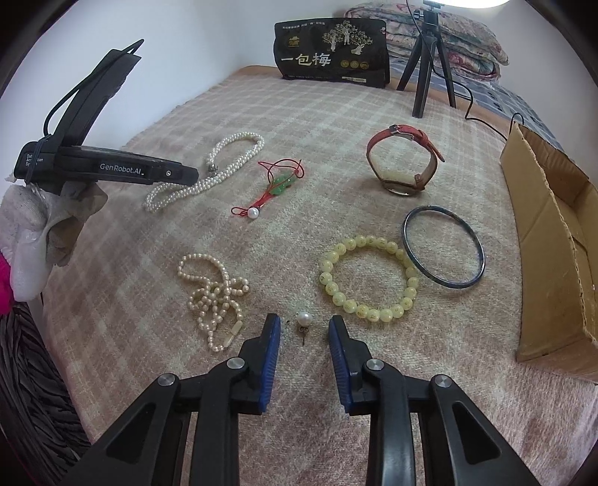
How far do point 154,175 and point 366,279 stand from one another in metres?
0.175

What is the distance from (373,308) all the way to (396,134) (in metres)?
0.125

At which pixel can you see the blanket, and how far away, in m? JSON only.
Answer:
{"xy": [336, 112], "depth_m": 0.264}

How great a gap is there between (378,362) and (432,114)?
1.198 ft

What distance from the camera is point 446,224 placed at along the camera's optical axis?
0.498ft

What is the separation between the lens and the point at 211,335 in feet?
0.427

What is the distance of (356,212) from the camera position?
0.546ft

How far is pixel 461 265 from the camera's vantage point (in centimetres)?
13.3

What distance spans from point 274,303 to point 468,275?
13.4 centimetres

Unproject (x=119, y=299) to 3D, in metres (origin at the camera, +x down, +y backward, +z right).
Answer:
(0.035, -0.153, -0.157)

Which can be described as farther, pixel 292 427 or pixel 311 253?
pixel 311 253

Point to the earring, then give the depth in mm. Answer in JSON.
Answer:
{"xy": [303, 320], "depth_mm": 128}

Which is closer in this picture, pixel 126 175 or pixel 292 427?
pixel 292 427

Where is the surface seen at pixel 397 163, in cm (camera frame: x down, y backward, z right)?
(-9.3, -19.5, 9.4)

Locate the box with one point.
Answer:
(552,261)

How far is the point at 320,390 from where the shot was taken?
4.23 inches

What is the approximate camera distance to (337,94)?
1.008 feet

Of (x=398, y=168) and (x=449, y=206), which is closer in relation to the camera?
(x=449, y=206)

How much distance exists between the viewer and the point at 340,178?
0.188 meters

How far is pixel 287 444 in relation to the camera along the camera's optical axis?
0.093 metres
